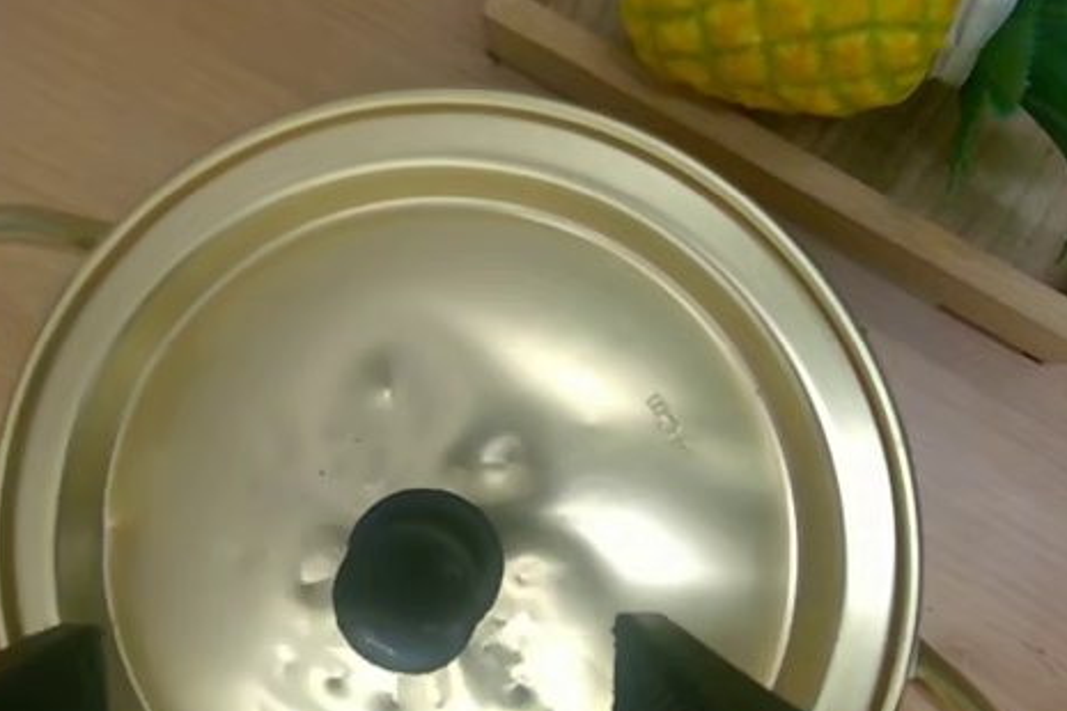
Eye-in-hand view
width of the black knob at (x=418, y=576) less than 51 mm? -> Yep
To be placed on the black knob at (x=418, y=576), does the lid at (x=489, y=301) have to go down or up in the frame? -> Down
